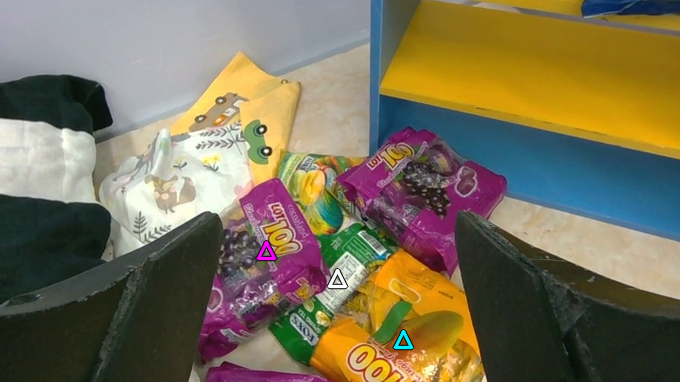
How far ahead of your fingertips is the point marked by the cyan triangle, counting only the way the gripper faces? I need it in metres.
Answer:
0.039
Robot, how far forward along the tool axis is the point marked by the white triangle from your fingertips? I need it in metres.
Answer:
0.117
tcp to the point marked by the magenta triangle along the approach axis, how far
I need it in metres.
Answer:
0.133
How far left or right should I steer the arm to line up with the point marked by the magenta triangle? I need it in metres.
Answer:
0.076 left
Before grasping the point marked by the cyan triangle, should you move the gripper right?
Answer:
yes
